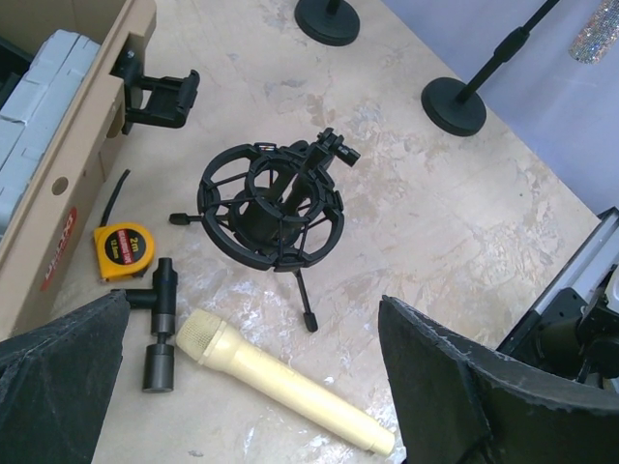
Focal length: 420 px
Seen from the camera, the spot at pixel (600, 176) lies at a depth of 0.685 m.
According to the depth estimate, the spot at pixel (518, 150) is 0.699 m from the camera.
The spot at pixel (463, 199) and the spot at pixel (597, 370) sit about 0.261 m from each other.
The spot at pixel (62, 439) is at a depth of 0.095 m.
